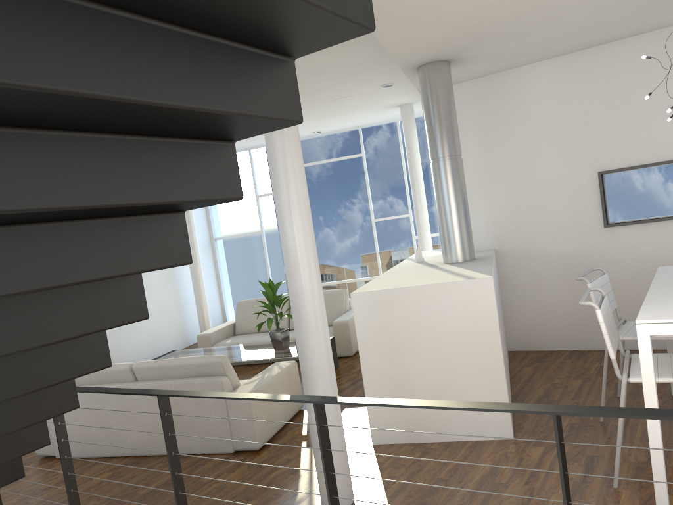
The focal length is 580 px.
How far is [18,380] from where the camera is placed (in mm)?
1827

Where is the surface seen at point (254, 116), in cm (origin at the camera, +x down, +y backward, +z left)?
(-36, -137, 19)

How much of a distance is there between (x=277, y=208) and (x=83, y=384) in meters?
2.12

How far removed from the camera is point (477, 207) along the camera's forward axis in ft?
15.5

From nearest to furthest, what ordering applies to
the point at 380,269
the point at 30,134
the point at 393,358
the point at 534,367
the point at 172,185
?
the point at 30,134, the point at 172,185, the point at 393,358, the point at 534,367, the point at 380,269

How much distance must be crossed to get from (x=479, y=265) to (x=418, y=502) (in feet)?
5.26

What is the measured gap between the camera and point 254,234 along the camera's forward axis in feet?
26.3

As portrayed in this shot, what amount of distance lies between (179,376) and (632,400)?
262cm

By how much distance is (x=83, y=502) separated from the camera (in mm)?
2994

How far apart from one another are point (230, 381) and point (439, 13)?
2318 mm

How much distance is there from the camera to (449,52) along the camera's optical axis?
12.2 feet

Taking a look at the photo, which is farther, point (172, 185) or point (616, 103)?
point (616, 103)

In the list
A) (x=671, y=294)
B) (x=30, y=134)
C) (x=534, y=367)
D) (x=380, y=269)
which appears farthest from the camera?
(x=380, y=269)

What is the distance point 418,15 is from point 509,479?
226cm

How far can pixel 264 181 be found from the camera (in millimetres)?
7933

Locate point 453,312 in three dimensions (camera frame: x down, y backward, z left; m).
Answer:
(0.23, -3.00, -0.60)

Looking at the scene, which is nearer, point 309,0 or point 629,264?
point 309,0

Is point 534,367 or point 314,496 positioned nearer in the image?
point 314,496

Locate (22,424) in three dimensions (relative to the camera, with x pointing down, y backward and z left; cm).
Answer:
(56, -207, 111)

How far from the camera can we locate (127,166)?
135 centimetres

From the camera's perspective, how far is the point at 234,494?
282cm

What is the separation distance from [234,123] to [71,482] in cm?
192

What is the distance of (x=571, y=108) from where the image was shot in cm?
427
